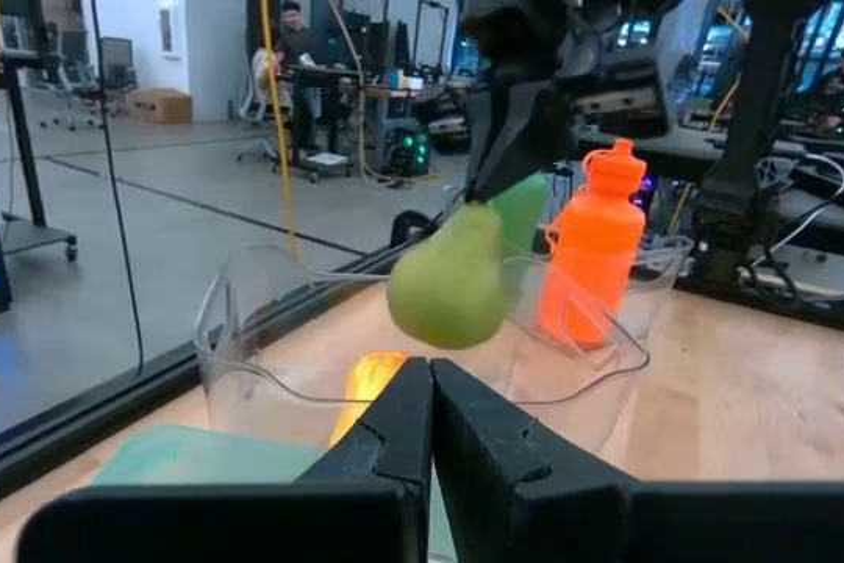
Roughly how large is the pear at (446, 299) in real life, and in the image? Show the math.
True size ≈ 7.5 cm
Edge pixels: (442, 226), (449, 347)
Apparent size = √((449 − 442)² + (347 − 226)²) = 121 px
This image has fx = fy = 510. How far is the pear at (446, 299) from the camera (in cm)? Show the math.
Depth = focal length × true size ÷ apparent size = 510 × 7.5 ÷ 121 = 31.6 cm
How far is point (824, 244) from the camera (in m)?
0.865
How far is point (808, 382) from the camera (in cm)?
48.3
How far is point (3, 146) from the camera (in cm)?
366.1
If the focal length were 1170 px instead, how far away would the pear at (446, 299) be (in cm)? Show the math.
Depth = focal length × true size ÷ apparent size = 1170 × 7.5 ÷ 121 = 72.5 cm
